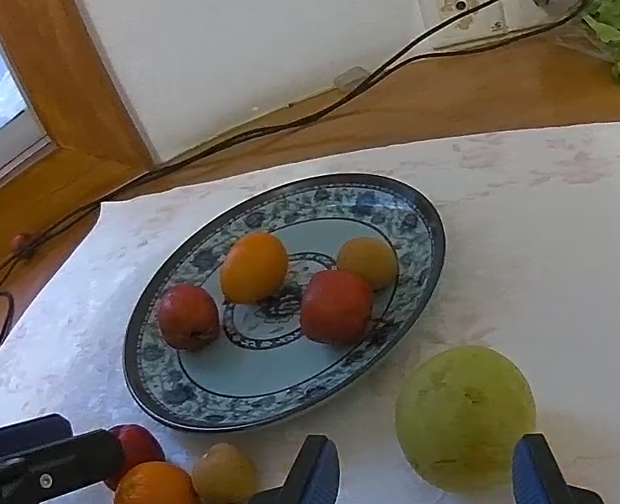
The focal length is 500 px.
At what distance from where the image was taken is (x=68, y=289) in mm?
393

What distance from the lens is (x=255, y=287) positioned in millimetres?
247

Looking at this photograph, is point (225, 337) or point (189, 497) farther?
point (225, 337)

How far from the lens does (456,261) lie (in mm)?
237

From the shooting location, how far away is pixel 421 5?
48.9 cm

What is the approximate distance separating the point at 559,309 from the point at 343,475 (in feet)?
0.360

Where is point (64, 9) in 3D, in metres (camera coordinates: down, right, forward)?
(-0.256, -0.271, 0.441)

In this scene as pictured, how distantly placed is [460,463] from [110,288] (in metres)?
0.305

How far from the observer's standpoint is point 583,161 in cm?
26.2

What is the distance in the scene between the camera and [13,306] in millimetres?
457

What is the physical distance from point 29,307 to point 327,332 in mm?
341

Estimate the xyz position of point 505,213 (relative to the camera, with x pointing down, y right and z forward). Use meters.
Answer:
(-0.022, 0.102, 0.250)

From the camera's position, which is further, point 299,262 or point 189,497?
point 299,262

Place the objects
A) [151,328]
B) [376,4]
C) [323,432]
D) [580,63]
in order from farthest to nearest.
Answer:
[376,4]
[580,63]
[151,328]
[323,432]

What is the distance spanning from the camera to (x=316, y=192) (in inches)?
12.18

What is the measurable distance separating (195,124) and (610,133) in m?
0.426

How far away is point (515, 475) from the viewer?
3.96 inches

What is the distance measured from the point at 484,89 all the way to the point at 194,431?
0.358m

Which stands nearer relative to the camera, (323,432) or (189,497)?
(189,497)

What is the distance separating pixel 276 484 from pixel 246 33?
1.505 ft

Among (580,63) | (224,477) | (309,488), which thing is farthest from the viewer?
(580,63)

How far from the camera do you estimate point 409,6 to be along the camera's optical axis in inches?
19.38

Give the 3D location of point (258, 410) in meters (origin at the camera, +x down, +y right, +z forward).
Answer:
(0.064, -0.023, 0.199)
